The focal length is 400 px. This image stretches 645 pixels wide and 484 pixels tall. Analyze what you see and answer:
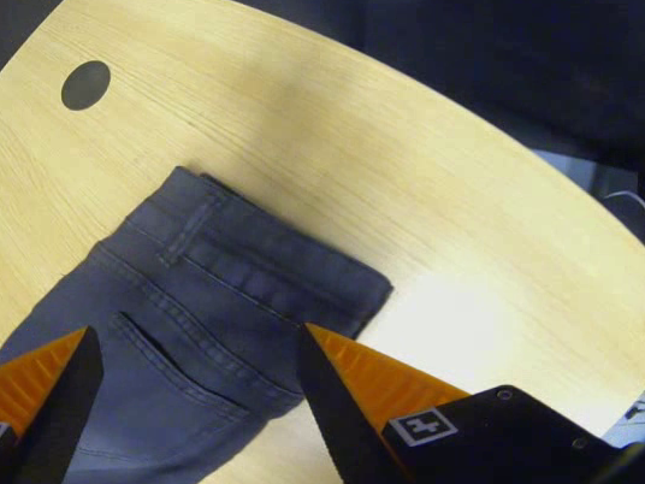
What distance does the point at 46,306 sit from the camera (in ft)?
0.757

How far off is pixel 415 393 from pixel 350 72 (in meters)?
0.231

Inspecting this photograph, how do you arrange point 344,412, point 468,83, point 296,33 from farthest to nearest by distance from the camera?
point 468,83, point 296,33, point 344,412

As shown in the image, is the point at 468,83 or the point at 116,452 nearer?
the point at 116,452

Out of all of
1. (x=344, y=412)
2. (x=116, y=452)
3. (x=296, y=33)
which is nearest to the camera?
(x=344, y=412)

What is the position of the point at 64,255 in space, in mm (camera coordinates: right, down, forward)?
(-192, 19, 246)

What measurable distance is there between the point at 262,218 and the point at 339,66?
13.5 cm

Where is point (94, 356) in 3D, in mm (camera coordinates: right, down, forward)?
(-84, 56, 128)

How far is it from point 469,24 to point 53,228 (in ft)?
2.484

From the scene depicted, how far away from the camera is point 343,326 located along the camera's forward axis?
221 mm

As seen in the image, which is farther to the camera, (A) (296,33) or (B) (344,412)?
(A) (296,33)

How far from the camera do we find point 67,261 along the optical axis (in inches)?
9.66

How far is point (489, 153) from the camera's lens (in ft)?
0.766

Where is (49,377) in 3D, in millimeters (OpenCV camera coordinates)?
(-75, 52, 89)

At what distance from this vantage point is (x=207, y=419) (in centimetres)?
21.5

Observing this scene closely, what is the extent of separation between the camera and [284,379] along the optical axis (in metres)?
0.215

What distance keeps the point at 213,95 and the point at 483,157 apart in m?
0.198

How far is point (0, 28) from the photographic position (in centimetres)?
22.6

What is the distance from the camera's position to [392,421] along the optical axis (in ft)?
0.279

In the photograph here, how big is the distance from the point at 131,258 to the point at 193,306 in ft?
0.182

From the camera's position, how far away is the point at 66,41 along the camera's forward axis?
272 millimetres

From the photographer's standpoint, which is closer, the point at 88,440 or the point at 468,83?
the point at 88,440

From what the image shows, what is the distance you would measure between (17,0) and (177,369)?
1.375 feet
